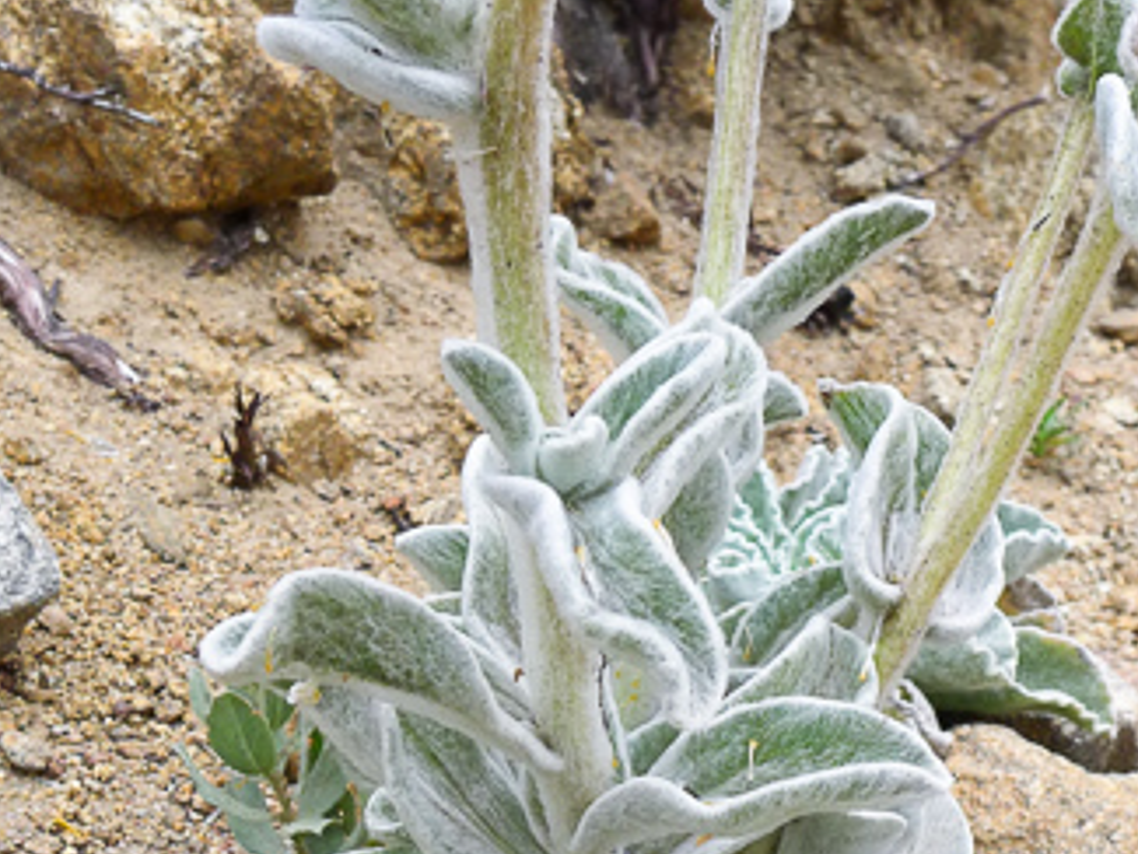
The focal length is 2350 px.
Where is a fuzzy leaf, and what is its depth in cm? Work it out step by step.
Pixel: (369, 652)
Edges: (243, 614), (554, 761)
Span in the image = √((554 − 243)² + (761 − 614)²) = 344 px
True span ≈ 8.1 cm
Distance from the camera = focal length × true span / span in the image = 2350 × 8.1 / 344 = 55.3 cm
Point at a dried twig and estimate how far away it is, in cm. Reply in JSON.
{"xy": [36, 306], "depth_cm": 98.9}
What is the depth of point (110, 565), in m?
0.90
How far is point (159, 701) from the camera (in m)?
0.85
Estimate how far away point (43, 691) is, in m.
0.83
